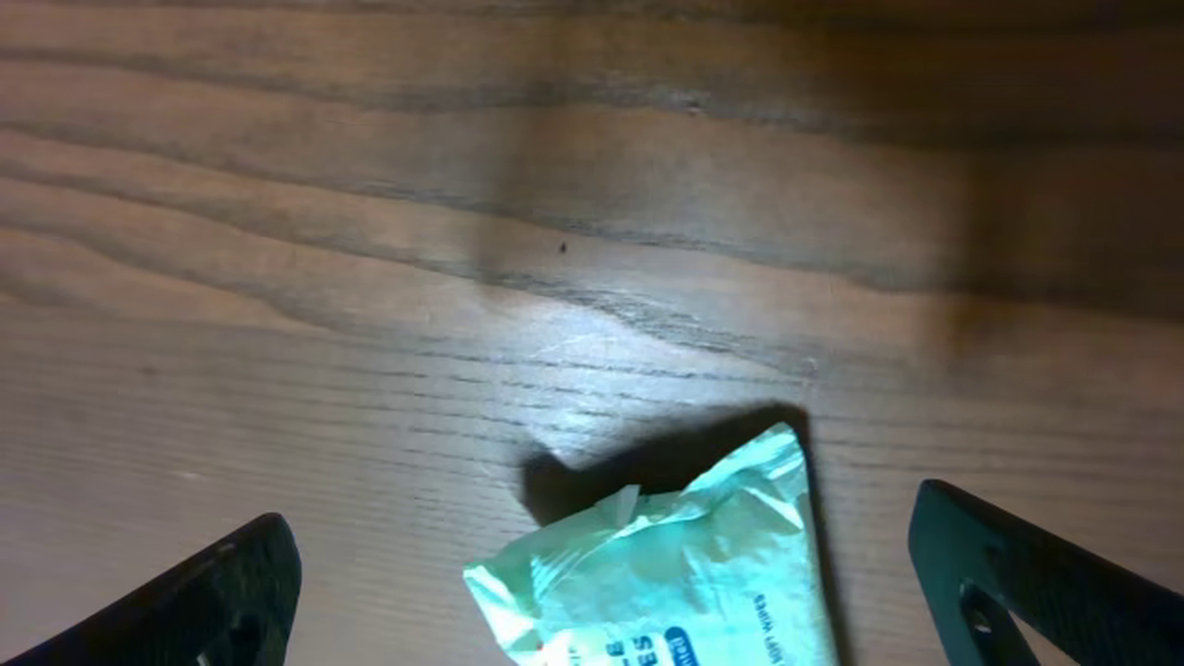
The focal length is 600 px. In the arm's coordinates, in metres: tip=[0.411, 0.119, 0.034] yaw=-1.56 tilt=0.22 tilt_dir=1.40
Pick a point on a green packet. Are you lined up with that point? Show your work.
Green packet: at (668, 579)
Spot straight below the gripper: (629, 413)
Error right in the image ≈ 0.012 m
Error up in the image ≈ -0.024 m
Image right, in the arm's axes = (cos(yaw), sin(yaw)) = (cos(-1.56), sin(-1.56)) = (0.011, -1.000)
Image up, in the arm's axes = (-sin(yaw), cos(yaw)) = (1.000, 0.011)
Move = error right × image right + error up × image up = 0.012 × (0.011, -1.000) + (-0.024) × (1.000, 0.011) = (-0.024, -0.012) m
Goal = tip + move = (0.411, 0.119) + (-0.024, -0.012) = (0.387, 0.107) m
Length of the move = √((-0.024)² + (-0.012)²) = 0.027 m
Lined up (within 0.02 m)? 0.027 ≥ 0.02, so no
